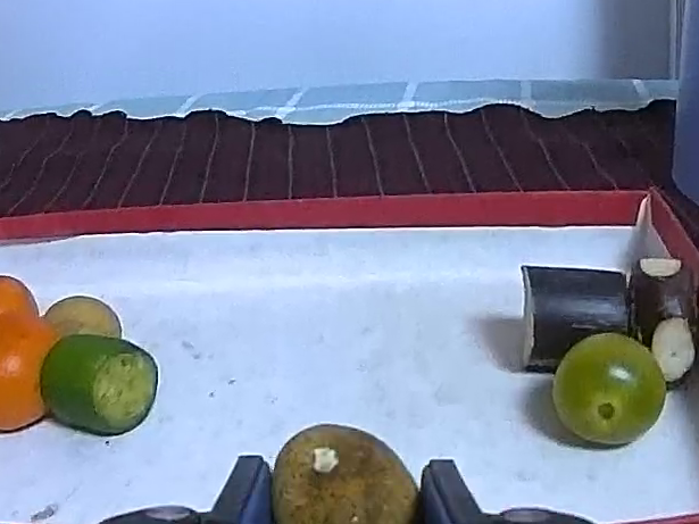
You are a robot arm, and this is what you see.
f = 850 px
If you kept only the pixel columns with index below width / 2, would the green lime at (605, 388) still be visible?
no
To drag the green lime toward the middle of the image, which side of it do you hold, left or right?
left
